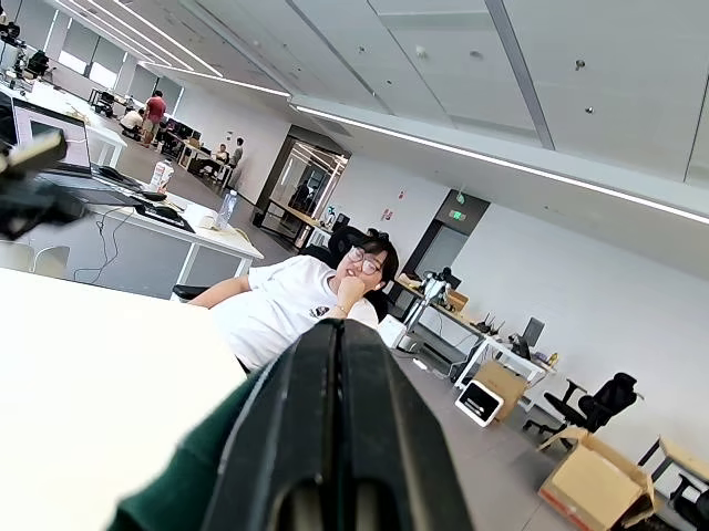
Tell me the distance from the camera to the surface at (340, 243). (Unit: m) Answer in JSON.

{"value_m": 1.335}

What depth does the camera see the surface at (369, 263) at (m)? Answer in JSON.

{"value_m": 1.142}

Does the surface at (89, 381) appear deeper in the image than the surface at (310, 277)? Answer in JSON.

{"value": false}

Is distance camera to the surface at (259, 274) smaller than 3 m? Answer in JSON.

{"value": true}

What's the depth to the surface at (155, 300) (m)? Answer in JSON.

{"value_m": 0.818}

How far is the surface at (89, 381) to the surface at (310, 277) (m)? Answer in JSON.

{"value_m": 0.714}

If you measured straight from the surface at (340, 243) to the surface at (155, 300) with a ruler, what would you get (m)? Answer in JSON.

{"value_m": 0.707}

